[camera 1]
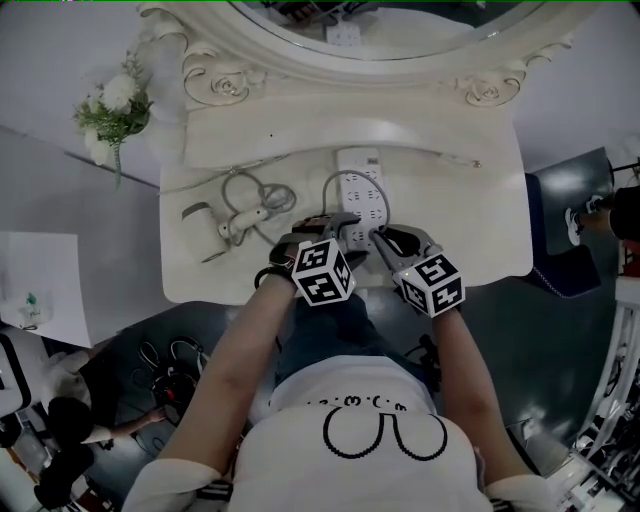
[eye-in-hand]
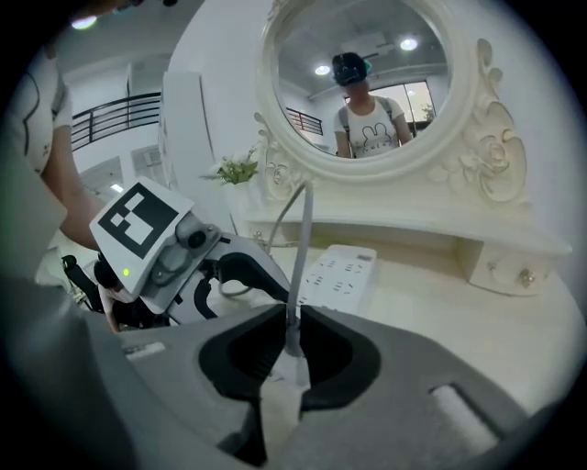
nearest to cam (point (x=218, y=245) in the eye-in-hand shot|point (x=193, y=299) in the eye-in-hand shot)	point (x=193, y=299) in the eye-in-hand shot
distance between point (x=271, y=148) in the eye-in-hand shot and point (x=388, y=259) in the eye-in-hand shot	43.5 cm
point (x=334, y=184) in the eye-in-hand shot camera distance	32.1 cm
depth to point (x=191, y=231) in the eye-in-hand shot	10.5 cm
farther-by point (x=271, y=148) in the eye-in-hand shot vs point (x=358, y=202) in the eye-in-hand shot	8.9 cm
